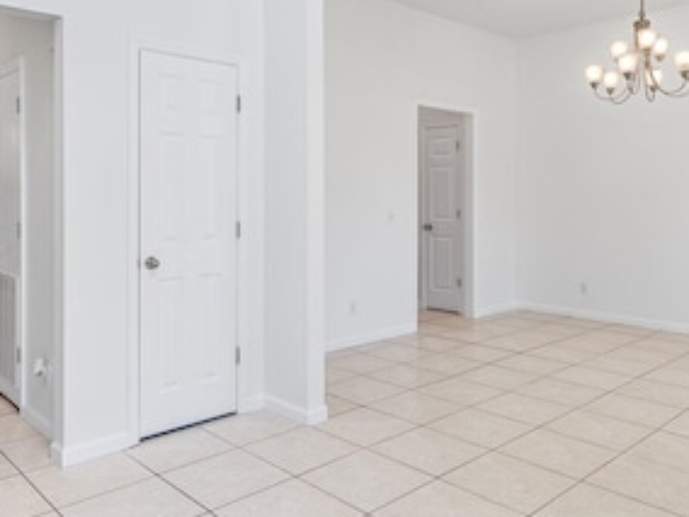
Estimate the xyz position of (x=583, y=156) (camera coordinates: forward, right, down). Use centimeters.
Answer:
(683, 264, -116)

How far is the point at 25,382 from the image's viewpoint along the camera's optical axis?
150 inches

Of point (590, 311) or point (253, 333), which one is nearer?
point (253, 333)

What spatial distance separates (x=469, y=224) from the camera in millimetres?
6924

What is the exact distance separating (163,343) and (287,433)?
2.85ft

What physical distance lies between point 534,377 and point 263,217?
2407mm

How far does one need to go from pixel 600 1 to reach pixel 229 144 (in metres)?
4.23

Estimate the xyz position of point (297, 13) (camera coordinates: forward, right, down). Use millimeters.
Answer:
(3578, -287, -1484)

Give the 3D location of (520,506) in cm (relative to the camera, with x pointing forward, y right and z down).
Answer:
(285, 76, 106)

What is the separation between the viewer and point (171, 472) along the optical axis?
3.14 metres

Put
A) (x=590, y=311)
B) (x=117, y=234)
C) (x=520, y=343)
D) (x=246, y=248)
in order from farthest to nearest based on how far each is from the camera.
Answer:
(x=590, y=311) > (x=520, y=343) > (x=246, y=248) > (x=117, y=234)

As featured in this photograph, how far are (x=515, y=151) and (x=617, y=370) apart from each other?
3241mm

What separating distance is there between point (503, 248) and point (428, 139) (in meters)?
1.59

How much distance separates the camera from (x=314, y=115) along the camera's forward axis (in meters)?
3.62

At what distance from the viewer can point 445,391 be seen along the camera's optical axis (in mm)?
4421

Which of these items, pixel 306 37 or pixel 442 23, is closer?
pixel 306 37

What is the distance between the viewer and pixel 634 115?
6.37m

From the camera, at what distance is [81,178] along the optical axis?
10.2ft

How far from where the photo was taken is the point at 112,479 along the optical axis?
121 inches

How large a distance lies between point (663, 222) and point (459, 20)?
296cm

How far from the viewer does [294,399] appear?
3.84 m

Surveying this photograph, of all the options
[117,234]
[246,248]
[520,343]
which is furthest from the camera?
[520,343]

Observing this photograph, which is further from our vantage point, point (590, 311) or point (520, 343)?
point (590, 311)
